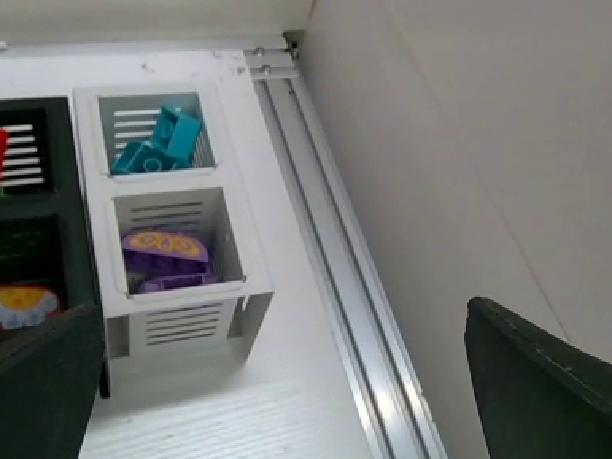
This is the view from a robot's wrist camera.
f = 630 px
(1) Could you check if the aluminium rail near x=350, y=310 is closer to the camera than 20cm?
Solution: No.
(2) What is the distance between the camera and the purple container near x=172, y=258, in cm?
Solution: 45.3
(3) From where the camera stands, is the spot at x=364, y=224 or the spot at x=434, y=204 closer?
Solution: spot at x=434, y=204
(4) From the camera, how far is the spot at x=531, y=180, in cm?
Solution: 42.6
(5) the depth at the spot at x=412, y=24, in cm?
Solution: 54.0
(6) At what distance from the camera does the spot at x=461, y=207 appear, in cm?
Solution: 50.6
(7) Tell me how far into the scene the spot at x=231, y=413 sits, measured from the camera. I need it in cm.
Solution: 48.8
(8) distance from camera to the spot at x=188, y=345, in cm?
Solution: 47.4
